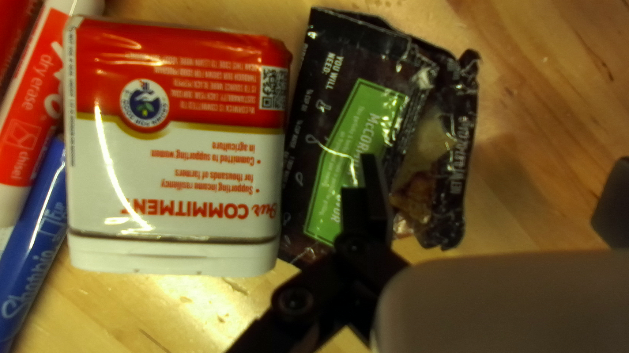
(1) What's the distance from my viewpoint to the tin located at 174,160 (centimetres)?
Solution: 12.5
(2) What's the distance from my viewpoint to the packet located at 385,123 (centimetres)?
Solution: 15.0
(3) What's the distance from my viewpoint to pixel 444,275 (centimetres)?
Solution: 7.4
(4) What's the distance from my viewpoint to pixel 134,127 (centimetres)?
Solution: 12.3
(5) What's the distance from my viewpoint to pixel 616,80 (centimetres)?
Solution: 17.4
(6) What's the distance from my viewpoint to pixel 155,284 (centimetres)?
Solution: 17.8
